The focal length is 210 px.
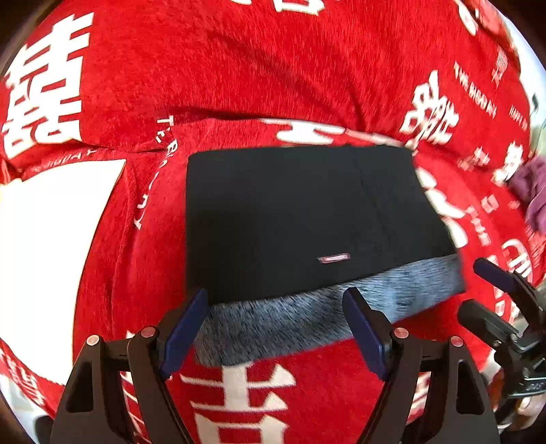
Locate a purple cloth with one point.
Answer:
(532, 191)

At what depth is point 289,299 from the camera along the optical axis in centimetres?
12.7

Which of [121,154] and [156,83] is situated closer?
[156,83]

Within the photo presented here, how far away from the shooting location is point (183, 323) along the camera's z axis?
0.264 feet

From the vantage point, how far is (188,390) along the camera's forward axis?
5.42 inches

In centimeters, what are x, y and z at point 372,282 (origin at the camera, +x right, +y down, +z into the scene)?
(7.0, 3.5, 13.7)

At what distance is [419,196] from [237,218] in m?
0.20

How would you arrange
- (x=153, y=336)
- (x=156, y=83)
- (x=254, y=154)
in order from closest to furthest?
(x=153, y=336), (x=254, y=154), (x=156, y=83)

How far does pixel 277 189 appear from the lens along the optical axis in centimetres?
18.0

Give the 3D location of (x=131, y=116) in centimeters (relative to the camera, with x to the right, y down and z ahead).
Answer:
(-25.8, -20.9, 27.1)

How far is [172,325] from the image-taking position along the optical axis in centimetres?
7.6

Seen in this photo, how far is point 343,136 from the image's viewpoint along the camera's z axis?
371 mm

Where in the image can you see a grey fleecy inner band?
(307, 318)

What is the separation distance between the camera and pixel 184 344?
0.255 ft

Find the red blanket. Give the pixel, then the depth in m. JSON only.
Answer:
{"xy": [239, 68], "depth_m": 0.254}

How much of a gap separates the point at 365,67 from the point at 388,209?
0.28m

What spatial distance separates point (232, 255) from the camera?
0.15 meters

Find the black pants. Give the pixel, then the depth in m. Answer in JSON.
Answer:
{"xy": [290, 219], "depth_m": 0.166}

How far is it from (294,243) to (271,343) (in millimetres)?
72

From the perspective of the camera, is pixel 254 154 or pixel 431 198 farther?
pixel 431 198

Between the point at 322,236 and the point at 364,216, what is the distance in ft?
0.15
